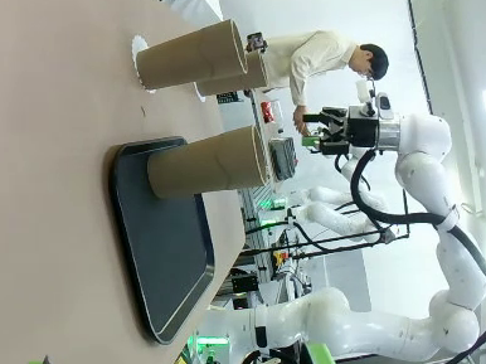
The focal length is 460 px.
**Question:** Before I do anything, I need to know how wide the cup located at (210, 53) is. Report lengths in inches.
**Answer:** 2.8 inches.

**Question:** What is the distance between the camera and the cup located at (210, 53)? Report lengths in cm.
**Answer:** 63.5 centimeters.

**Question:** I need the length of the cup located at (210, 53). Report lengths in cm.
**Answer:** 16.5 centimeters.

